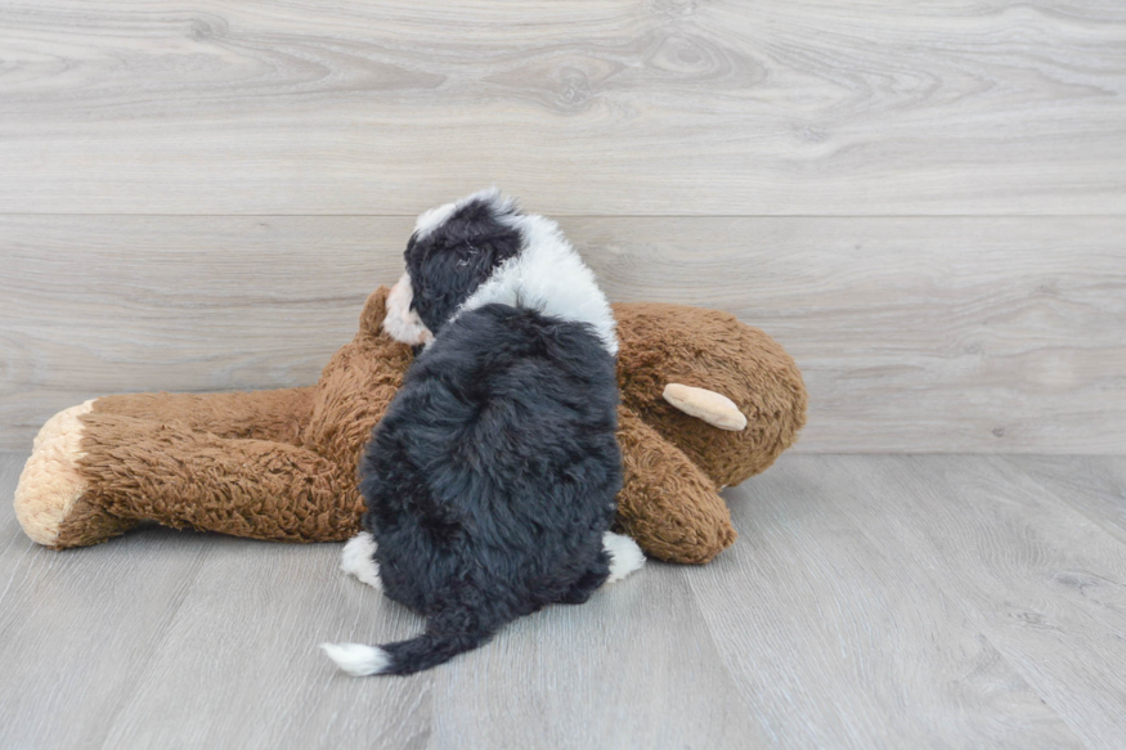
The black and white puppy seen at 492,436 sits 78.5 centimetres from the camera.
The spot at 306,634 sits 80.2 centimetres from the camera.
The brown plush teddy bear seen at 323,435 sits 94.6 centimetres from the camera.
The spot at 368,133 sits 103.7 centimetres from the camera.
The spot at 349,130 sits 103.7 centimetres from the camera.
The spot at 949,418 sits 113.5 centimetres from the camera.
